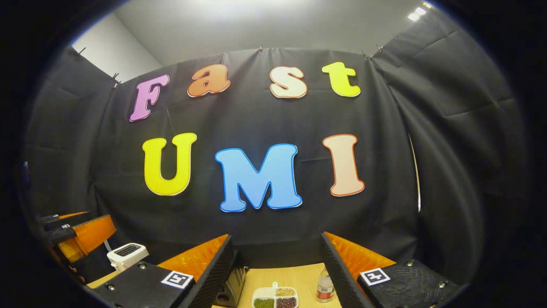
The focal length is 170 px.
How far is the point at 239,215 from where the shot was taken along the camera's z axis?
2.069ft

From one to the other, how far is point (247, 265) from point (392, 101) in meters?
1.166

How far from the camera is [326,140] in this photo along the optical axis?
2.267 ft

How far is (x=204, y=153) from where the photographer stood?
26.40 inches

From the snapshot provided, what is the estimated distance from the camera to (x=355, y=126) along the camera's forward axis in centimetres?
70.5

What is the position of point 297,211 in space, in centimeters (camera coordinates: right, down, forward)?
(9.7, 26.1, 63.8)

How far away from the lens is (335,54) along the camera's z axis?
0.823 metres

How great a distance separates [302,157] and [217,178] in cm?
35.9

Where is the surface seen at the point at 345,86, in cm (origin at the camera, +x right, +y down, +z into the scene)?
(36.8, -39.8, 75.3)

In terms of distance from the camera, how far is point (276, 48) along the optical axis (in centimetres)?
82.9

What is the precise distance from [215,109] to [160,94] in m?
0.400

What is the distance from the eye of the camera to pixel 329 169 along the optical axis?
26.33 inches

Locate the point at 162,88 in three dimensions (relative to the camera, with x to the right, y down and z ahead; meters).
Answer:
(-0.628, -0.440, 0.743)

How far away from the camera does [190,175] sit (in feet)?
2.137

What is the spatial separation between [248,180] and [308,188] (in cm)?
24.1

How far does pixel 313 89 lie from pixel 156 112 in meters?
0.814

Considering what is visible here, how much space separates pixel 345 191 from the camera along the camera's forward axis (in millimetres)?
647

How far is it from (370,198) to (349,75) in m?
0.731
